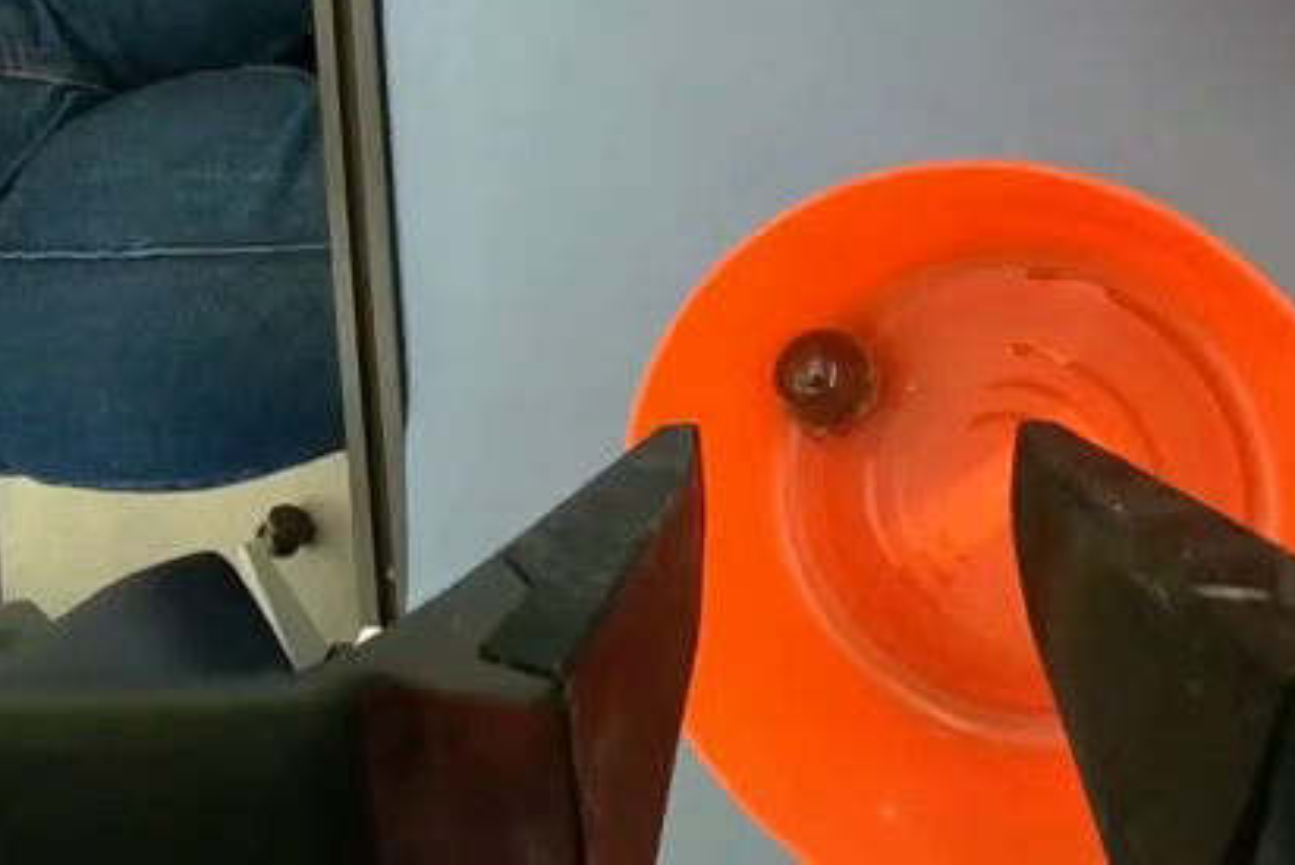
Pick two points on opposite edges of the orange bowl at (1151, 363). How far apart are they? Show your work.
Actual size ≈ 11.3 cm
Edges: (694, 741), (1259, 274)
Size in the image = √((1259 − 694)² + (741 − 274)²) = 733 px
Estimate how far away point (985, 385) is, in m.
0.192
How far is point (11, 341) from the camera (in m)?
0.457
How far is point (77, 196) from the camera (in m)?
0.461
